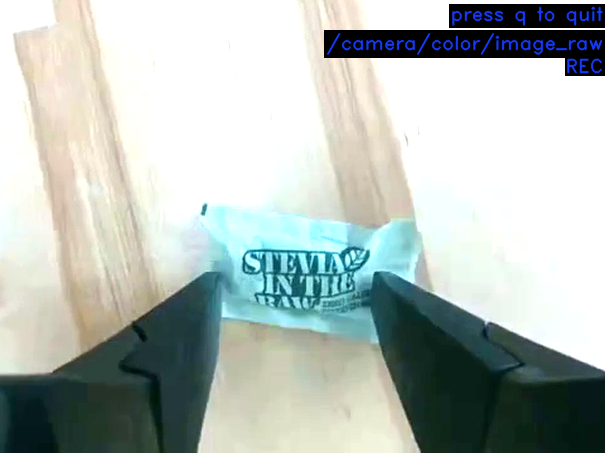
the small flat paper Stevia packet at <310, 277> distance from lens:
0.103 metres
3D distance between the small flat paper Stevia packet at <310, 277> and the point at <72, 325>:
0.066 metres
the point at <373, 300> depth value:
0.108 metres
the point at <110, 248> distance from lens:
0.108 metres
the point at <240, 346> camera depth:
0.109 metres
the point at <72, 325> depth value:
0.107 metres
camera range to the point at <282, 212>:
0.110 metres
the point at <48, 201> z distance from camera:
0.108 metres
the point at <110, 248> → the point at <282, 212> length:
0.048 metres
